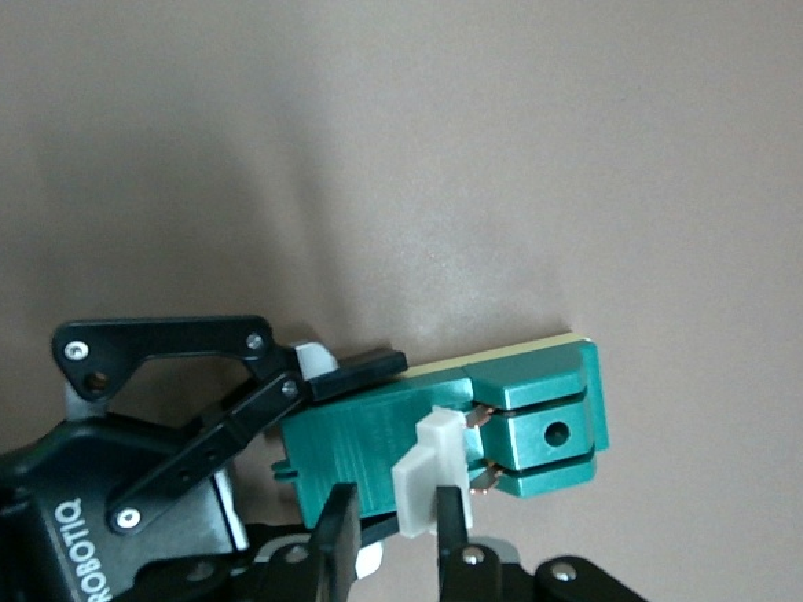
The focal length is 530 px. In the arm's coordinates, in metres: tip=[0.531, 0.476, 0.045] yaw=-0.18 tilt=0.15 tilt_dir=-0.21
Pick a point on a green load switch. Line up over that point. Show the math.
Green load switch: pixel (376, 419)
Spot straight below the gripper: (384, 491)
Error right in the picture ≈ -0.003 m
Error up in the picture ≈ 0.026 m
Picture right, in the arm's axes = (cos(yaw), sin(yaw)) = (cos(-0.18), sin(-0.18)) = (0.984, -0.179)
Picture up, in the arm's axes = (-sin(yaw), cos(yaw)) = (0.179, 0.984)
Move = error right * picture right + error up * picture up = -0.003 * (0.984, -0.179) + 0.026 * (0.179, 0.984) = (0.002, 0.026) m
Target = tip + move = (0.531, 0.476) + (0.002, 0.026) = (0.533, 0.502) m
Distance to move = sqrt(0.002^2 + 0.026^2) = 0.026 m
Lined up already (within 0.02 m)? 0.026 >= 0.02, so no
